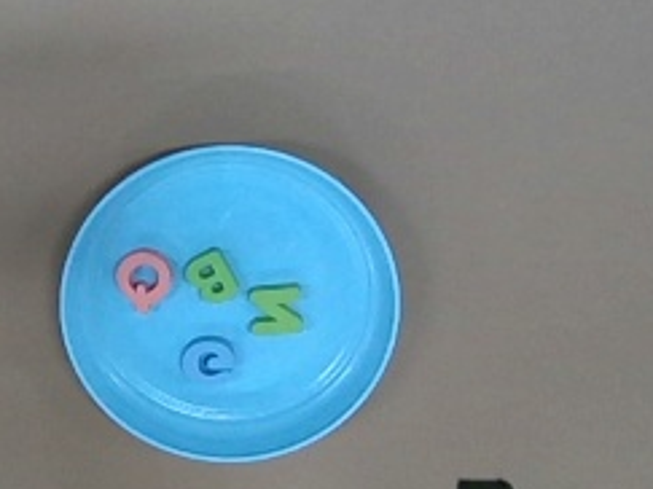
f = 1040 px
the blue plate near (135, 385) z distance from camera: 63.3 cm
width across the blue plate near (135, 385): 19.7 cm
